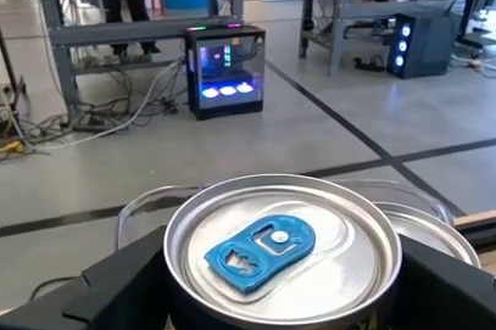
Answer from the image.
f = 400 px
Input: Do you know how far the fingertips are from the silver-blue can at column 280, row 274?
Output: I'd put it at 29 mm.
